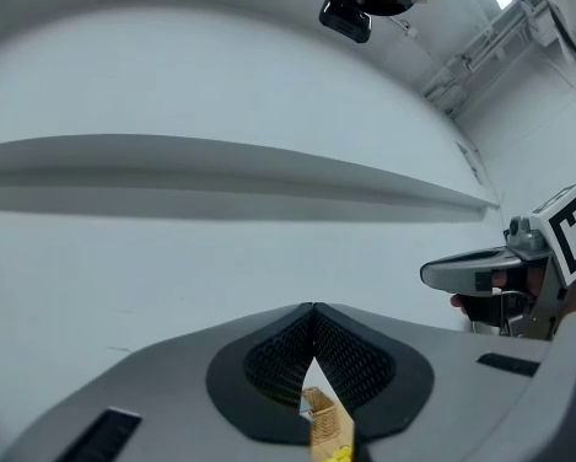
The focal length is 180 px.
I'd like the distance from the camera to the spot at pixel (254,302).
roughly 49.8 cm
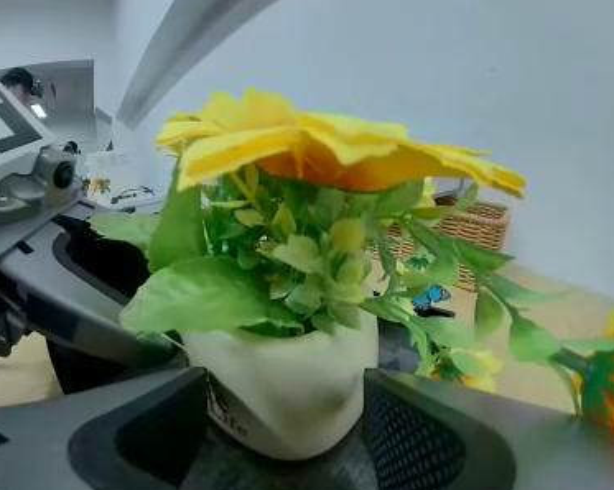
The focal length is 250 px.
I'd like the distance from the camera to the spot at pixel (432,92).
roughly 35.5 cm
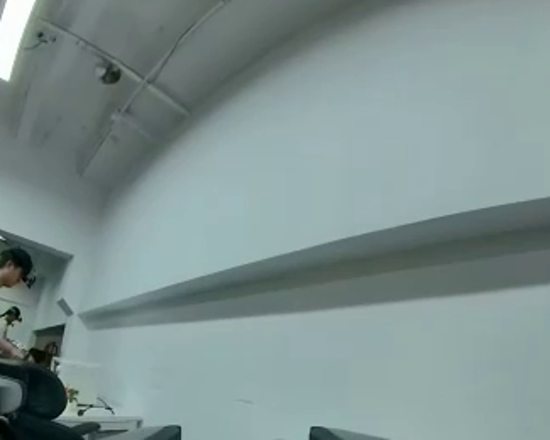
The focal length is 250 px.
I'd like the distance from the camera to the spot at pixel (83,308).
roughly 209.5 cm
